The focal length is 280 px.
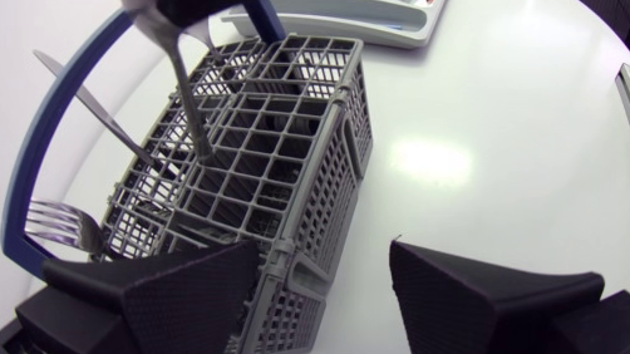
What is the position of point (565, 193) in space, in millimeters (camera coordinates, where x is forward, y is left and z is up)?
(197, -242, -18)

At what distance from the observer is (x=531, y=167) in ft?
0.726

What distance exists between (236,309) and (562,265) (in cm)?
25.7

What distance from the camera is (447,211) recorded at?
227 mm

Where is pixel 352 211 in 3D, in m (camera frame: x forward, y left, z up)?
(0.241, -0.032, -0.030)

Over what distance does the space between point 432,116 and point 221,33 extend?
0.468m

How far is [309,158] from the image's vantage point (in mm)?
146

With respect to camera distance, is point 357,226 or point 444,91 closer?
point 357,226

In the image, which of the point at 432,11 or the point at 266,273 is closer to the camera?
the point at 266,273

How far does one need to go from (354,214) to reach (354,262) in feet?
0.146

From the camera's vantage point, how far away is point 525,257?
18.5 centimetres

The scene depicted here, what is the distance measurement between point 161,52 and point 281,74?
1.775ft

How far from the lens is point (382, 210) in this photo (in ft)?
0.804

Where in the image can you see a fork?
(53, 225)

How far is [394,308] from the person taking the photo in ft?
0.656

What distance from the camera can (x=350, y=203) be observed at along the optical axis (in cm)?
23.3

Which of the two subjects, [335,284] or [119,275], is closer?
[119,275]

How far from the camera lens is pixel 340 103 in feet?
0.524
